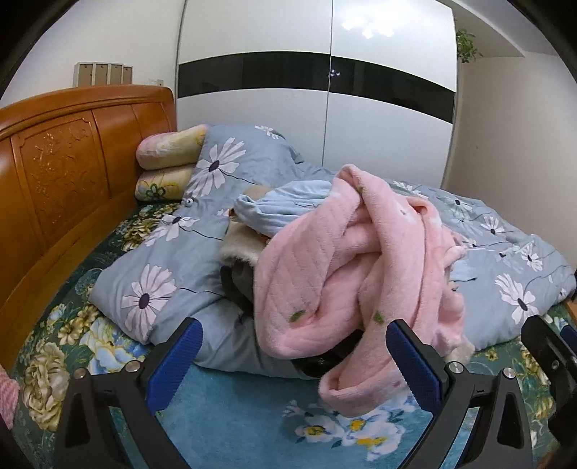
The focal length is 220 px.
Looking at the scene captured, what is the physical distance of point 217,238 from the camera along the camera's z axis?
1.354 ft

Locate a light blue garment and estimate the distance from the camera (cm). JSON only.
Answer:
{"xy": [285, 209], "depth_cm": 27.6}

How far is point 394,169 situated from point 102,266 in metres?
1.701

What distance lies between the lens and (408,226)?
0.669ft

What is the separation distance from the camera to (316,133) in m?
1.282

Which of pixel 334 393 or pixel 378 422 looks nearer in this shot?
pixel 334 393

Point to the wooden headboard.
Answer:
[65,173]

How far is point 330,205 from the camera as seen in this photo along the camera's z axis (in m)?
0.212

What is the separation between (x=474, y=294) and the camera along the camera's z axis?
0.393 meters

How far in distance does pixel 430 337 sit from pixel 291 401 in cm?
22.2

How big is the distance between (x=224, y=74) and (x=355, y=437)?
1.660m

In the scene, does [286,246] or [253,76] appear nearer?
[286,246]

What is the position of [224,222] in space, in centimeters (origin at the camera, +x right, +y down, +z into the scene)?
(-13.9, -6.2, 44.7)

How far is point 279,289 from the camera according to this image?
20.1 centimetres

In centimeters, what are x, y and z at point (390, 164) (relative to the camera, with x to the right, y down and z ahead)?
(71.4, -62.3, 138.6)

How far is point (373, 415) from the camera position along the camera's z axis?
0.814 feet

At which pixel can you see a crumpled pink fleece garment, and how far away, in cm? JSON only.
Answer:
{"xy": [346, 274], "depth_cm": 21.6}

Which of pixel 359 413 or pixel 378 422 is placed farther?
pixel 378 422

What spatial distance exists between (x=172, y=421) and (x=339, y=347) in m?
0.259

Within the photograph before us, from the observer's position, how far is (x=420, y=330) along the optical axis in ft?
0.491
